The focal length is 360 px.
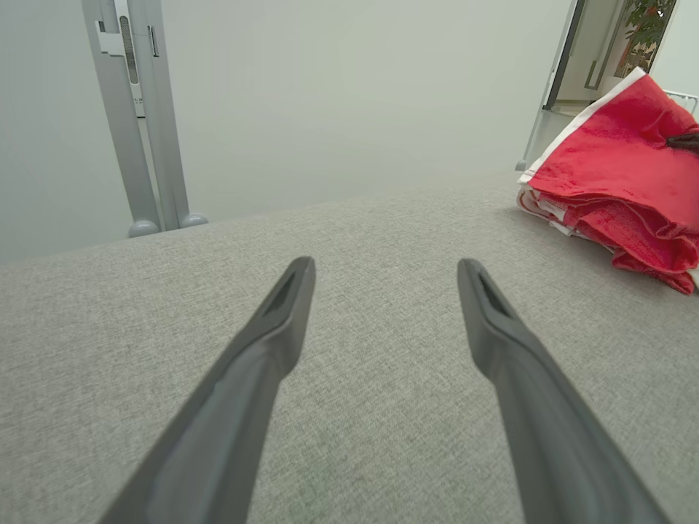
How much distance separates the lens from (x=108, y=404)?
149mm

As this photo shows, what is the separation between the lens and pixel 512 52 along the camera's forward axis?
801 millimetres

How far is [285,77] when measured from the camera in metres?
0.557

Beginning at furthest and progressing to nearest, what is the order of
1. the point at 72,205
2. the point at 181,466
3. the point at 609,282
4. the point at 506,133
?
the point at 506,133 → the point at 72,205 → the point at 609,282 → the point at 181,466

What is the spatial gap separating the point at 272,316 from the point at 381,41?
67.1cm

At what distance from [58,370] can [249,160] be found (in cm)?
48.2

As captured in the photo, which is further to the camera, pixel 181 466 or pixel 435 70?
pixel 435 70

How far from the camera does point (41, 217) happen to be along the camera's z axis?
48.2cm

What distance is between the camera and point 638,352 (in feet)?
0.644

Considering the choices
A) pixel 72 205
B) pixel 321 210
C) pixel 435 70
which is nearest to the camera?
pixel 321 210

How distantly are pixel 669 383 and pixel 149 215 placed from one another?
0.625 m

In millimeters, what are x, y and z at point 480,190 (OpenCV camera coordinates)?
(163, -89, 425)

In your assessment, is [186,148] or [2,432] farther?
[186,148]

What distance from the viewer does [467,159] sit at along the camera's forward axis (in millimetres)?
900

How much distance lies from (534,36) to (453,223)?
2.626 ft

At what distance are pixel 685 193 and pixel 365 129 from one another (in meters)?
0.533

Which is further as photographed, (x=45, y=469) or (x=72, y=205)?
(x=72, y=205)

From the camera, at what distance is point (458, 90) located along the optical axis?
0.767 metres

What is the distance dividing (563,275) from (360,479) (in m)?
0.217

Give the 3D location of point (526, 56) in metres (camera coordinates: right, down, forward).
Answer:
(0.445, -0.518, 0.834)

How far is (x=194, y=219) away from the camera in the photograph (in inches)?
22.97

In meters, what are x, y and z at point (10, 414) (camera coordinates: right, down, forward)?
(-0.133, 0.060, 0.142)

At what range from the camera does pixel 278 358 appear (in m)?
0.081
